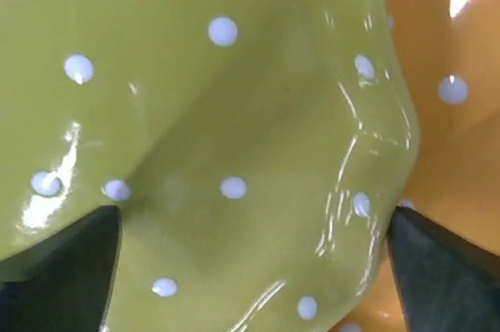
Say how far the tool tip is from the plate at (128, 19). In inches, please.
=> approximately 2.5 inches
